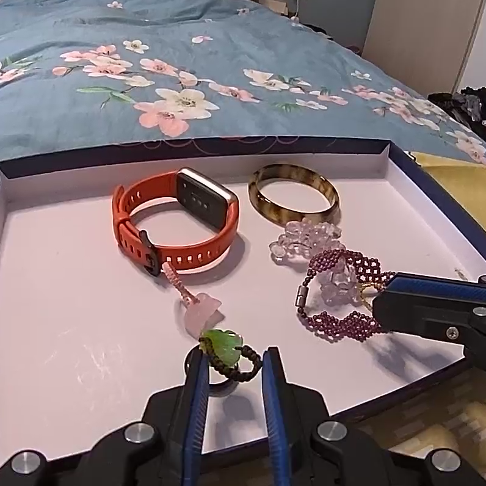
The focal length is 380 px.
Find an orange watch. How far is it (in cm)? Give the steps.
Location: (196, 192)
Edge pixels: (114, 235), (238, 207)
Apparent size = √((238 - 114)² + (235 - 207)²) = 127 px
Real size ≈ 6.6 cm
Depth = focal length · real size / apparent size = 380 · 6.6 / 127 = 19.7 cm
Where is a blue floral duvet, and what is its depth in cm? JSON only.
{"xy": [145, 57], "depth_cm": 68.4}
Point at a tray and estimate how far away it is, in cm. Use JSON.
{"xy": [61, 344], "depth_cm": 15.2}
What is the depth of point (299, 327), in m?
0.18
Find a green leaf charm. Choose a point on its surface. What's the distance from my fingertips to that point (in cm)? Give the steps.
Where the fingertips would meet: at (232, 362), depth ≈ 13.1 cm
Green leaf charm: at (227, 344), depth ≈ 13.0 cm
Ahead = object depth - fingertip depth = 13.0 - 13.1 = -0.1 cm
Right of the fingertips ≈ -0.2 cm
Down from the fingertips ≈ -0.7 cm
Total distance = √(ahead² + right² + down²) = √((-0.1)² + (-0.2)² + (-0.7)²) = 0.7 cm
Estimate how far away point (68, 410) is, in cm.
13.2
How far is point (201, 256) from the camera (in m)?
0.19
